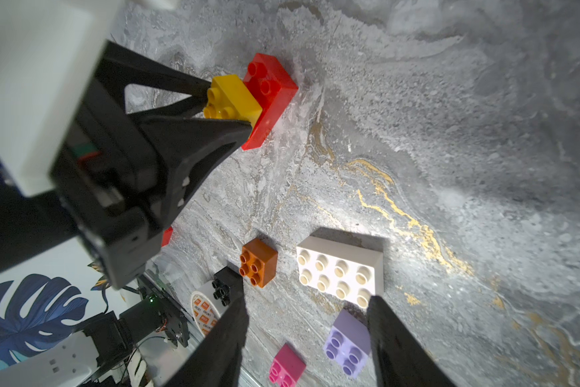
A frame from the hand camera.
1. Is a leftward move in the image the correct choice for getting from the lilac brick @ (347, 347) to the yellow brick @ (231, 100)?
yes
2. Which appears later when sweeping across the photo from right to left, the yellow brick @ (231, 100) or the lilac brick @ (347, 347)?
the yellow brick
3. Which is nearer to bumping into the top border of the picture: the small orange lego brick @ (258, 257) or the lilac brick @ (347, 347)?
the small orange lego brick
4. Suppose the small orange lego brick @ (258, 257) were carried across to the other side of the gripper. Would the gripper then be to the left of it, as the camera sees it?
yes
